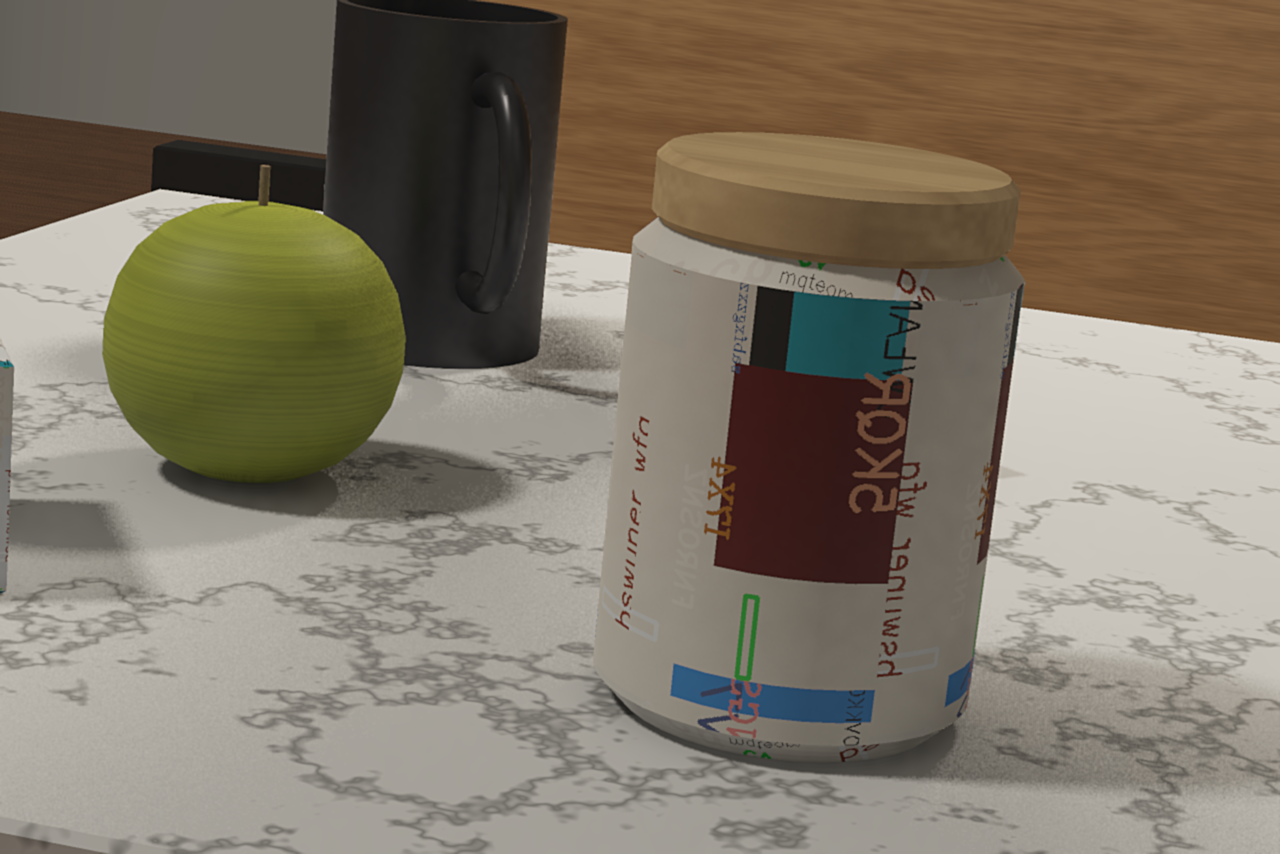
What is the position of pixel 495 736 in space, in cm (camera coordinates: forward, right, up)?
(50.8, -2.9, -6.2)

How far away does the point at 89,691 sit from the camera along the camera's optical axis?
1.675 ft

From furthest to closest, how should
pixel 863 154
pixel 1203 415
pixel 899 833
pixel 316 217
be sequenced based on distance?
pixel 1203 415
pixel 316 217
pixel 863 154
pixel 899 833

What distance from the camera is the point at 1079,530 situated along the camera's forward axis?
69.6cm

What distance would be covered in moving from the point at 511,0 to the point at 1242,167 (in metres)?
0.38

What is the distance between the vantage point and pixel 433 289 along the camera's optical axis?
0.80 metres

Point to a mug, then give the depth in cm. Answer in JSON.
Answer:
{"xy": [450, 166], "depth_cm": 79.2}

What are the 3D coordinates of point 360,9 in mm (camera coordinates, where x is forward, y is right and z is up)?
(792, -87, 129)

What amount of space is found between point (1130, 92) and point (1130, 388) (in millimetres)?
423

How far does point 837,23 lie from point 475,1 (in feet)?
1.55

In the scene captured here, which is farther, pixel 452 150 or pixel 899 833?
pixel 452 150

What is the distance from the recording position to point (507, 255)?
0.77 meters

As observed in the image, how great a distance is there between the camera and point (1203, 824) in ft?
1.63

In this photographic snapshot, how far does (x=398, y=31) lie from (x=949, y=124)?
1.822ft

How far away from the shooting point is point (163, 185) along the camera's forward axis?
3.63 metres

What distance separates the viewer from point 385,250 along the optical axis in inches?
31.54

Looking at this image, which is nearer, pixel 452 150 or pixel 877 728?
pixel 877 728

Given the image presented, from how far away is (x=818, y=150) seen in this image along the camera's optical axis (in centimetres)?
52.6
